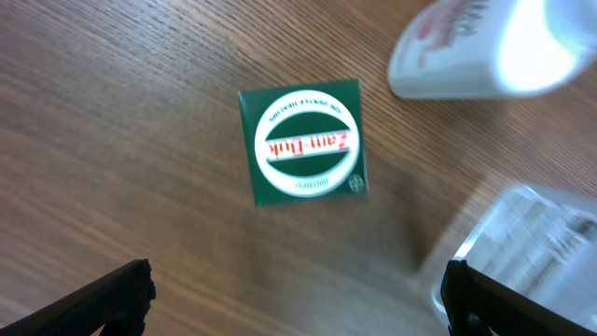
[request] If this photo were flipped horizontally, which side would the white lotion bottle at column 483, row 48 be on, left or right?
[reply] Left
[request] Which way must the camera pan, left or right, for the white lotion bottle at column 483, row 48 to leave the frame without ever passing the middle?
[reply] Left
